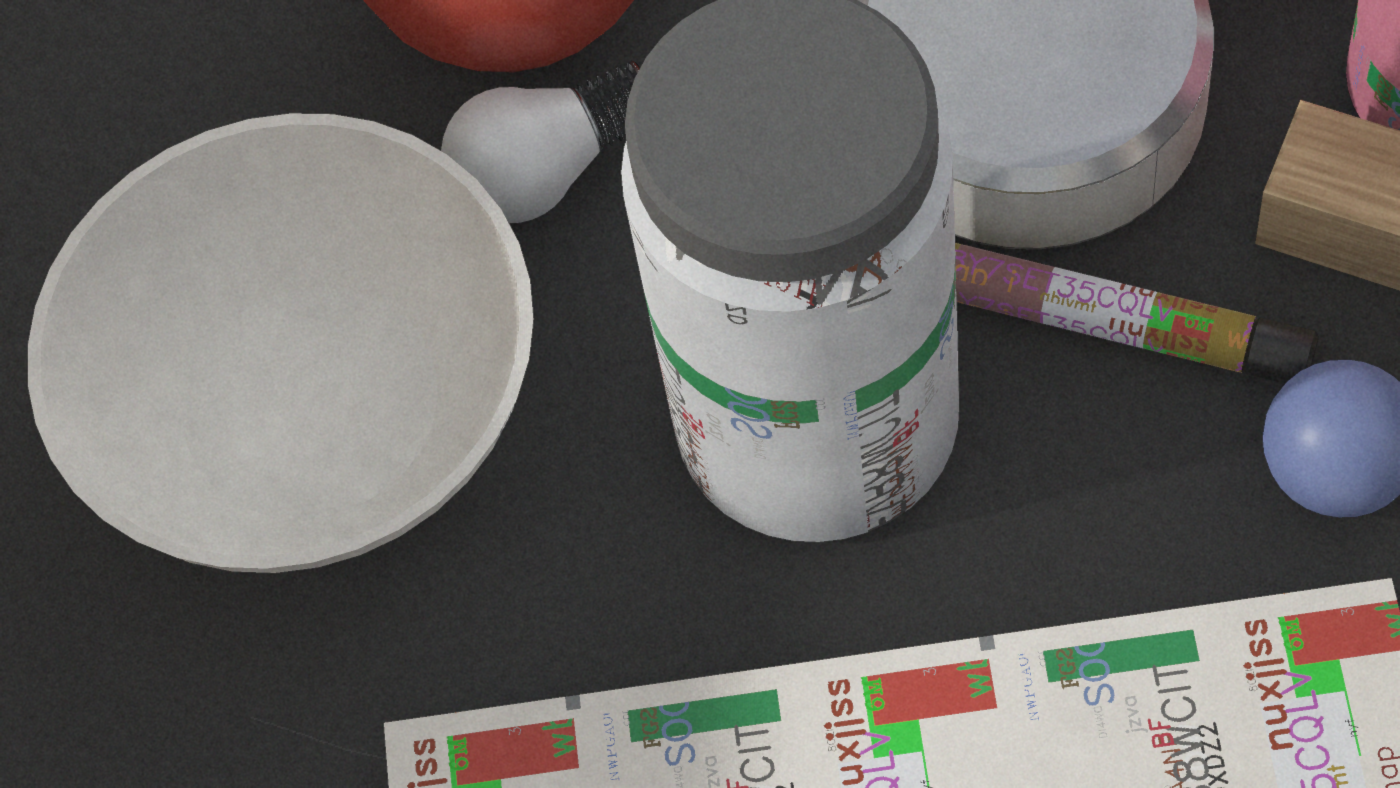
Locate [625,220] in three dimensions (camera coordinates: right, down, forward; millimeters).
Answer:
(-18, -42, 742)

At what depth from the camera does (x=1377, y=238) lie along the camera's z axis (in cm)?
69.9

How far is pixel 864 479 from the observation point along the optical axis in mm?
669

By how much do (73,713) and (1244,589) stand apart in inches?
10.45

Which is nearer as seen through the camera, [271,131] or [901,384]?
[901,384]

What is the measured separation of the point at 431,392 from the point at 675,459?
0.197ft

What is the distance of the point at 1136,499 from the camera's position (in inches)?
27.49

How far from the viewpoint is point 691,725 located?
672 millimetres

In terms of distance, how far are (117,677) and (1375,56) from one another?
0.321 m

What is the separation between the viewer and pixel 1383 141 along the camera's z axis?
0.704 meters

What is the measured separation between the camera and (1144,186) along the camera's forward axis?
2.343 ft

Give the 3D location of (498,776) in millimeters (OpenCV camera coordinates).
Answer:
(-44, 83, 670)

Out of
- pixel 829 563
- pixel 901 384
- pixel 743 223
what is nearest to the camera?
pixel 743 223

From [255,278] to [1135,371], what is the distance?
210 mm

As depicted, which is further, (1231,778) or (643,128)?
(1231,778)

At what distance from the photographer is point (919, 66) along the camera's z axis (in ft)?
1.946

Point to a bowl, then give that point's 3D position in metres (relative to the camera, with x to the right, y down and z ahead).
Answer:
(280,342), at (-0.100, -0.012, 0.731)

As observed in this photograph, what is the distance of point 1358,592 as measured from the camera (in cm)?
67.2

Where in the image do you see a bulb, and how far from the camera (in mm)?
(537, 139), 720 mm
